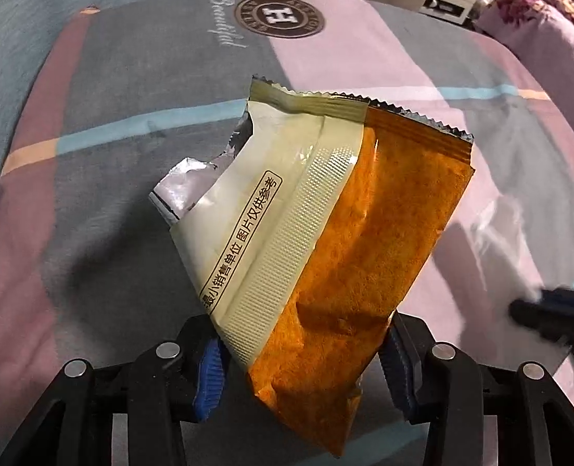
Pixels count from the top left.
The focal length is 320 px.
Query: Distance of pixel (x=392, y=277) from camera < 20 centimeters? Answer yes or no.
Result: yes
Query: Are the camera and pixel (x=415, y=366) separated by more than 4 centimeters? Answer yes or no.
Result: yes
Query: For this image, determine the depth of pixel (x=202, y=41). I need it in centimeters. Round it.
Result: approx. 21 centimeters
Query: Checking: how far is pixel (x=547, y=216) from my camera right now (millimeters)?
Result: approx. 202 millimeters
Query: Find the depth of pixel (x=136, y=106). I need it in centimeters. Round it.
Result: approx. 17 centimeters
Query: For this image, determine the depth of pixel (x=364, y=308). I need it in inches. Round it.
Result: approx. 3 inches
